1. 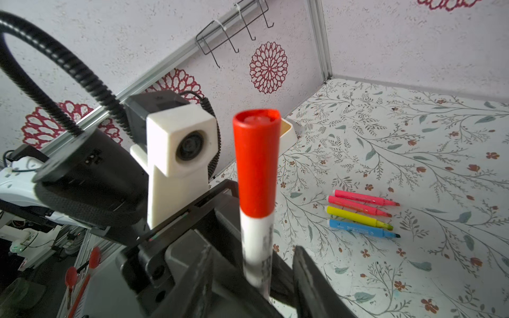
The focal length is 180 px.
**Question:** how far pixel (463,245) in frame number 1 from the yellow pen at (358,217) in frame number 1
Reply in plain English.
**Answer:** The distance separating pixel (463,245) in frame number 1 and the yellow pen at (358,217) in frame number 1 is roughly 14.4 centimeters.

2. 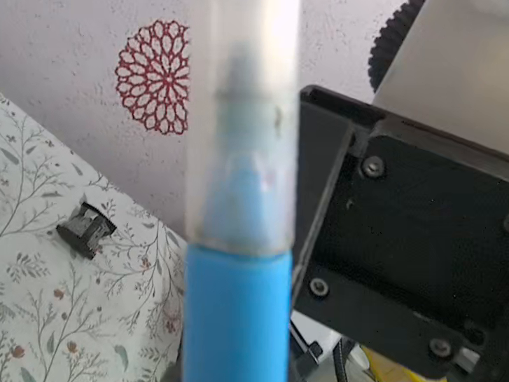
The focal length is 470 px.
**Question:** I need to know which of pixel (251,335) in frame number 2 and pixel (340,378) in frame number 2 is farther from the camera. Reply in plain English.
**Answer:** Looking at pixel (251,335) in frame number 2 and pixel (340,378) in frame number 2, the one further back is pixel (340,378) in frame number 2.

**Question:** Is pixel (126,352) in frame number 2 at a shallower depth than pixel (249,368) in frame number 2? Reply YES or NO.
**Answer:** NO.

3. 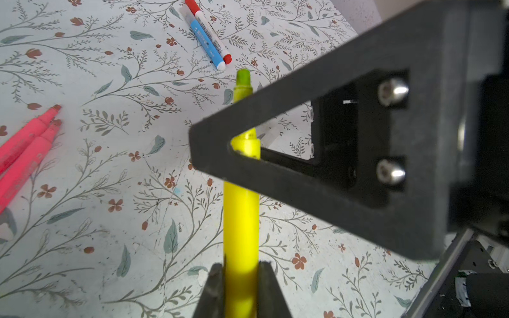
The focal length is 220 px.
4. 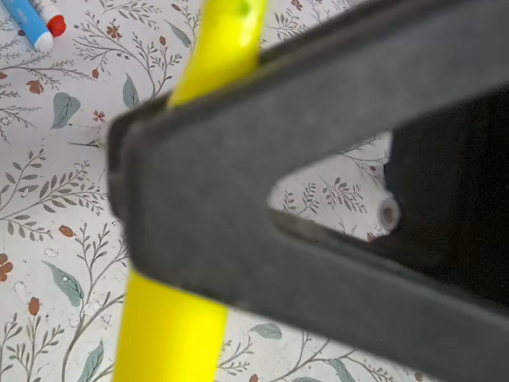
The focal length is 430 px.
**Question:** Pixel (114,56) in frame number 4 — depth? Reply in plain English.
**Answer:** The distance between the lens and pixel (114,56) in frame number 4 is 33.7 centimeters.

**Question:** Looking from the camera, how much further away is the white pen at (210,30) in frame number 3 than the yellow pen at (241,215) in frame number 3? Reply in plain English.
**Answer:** The depth of the white pen at (210,30) in frame number 3 exceeds that of the yellow pen at (241,215) in frame number 3 by 26.9 centimeters.

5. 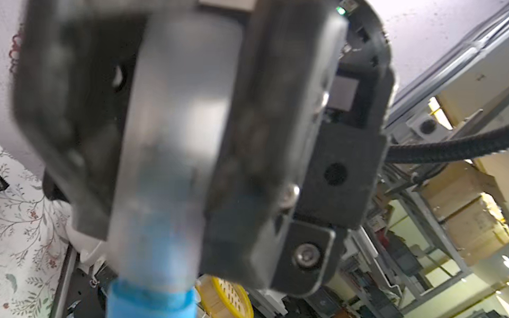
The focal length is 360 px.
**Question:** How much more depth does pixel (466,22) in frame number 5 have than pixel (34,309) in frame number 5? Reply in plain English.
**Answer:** The additional distance from the camera to pixel (466,22) in frame number 5, beyond pixel (34,309) in frame number 5, is 40.4 centimeters.

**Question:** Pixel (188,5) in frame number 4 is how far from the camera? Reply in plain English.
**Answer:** Pixel (188,5) in frame number 4 appears at a camera distance of 42.4 centimeters.

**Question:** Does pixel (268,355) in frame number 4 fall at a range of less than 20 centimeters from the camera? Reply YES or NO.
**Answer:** NO.

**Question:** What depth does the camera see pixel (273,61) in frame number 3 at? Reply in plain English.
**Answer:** The distance from the camera to pixel (273,61) in frame number 3 is 40.7 centimeters.

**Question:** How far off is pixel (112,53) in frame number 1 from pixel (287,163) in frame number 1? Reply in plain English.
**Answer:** Pixel (112,53) in frame number 1 lies at a distance from pixel (287,163) in frame number 1 of about 55.9 centimeters.

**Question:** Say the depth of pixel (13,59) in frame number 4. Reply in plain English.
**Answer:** The scene depth at pixel (13,59) in frame number 4 is 27.5 centimeters.

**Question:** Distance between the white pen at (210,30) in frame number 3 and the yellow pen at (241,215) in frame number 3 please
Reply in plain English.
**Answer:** The white pen at (210,30) in frame number 3 and the yellow pen at (241,215) in frame number 3 are 35.7 centimeters apart.

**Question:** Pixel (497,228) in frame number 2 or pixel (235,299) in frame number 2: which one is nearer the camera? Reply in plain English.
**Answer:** In the depth comparison of pixel (497,228) in frame number 2 and pixel (235,299) in frame number 2, the closer one is pixel (235,299) in frame number 2.

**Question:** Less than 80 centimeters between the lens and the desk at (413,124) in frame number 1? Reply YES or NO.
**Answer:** YES.

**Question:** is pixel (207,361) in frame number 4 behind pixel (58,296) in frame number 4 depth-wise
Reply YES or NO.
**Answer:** NO.

